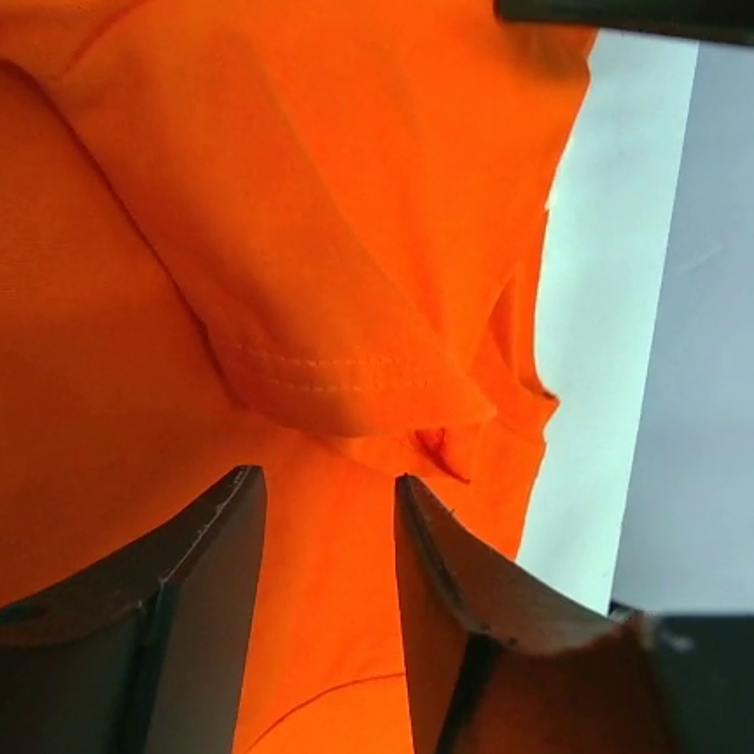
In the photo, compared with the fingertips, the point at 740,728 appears lower.
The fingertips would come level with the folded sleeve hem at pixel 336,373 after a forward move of 0.9 in.
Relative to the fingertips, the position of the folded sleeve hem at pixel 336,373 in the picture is higher.
